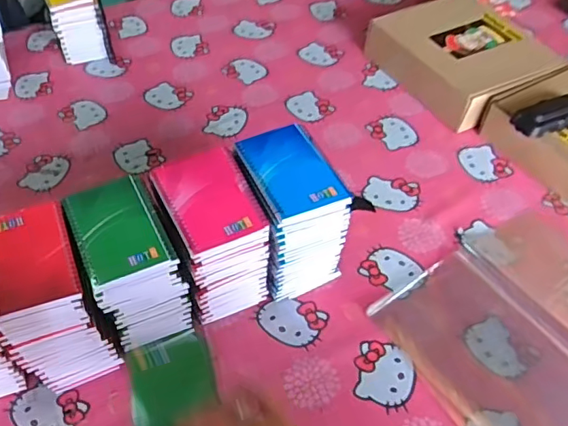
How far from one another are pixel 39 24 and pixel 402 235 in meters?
0.933

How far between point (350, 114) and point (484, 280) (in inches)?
14.89

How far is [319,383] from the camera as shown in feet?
2.020

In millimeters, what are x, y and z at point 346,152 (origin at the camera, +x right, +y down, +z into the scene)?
(101, -98, 897)

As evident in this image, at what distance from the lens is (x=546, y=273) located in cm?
76.0

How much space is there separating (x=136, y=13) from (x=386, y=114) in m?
0.614

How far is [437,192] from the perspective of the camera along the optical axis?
2.793 feet

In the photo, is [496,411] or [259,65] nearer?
[496,411]

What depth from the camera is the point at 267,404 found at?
41.6 centimetres

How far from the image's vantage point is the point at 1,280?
479mm

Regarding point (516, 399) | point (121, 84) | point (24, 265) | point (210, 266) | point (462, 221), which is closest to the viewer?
point (24, 265)

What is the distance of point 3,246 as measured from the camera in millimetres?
506

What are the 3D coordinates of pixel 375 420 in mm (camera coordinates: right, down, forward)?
(104, 240, 594)

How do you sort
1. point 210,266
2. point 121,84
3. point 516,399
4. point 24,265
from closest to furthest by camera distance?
point 24,265, point 210,266, point 516,399, point 121,84

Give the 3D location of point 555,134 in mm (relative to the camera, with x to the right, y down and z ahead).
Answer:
(398, -113, 841)

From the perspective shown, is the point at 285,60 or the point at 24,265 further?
the point at 285,60

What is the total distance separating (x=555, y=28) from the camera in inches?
48.37

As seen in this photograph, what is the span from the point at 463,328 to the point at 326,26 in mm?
732

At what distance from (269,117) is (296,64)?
0.182 metres

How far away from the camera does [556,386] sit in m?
0.643

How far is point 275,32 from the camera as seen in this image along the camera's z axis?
1145 millimetres

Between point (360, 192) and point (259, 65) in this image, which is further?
point (259, 65)

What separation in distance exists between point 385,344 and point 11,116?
761 mm
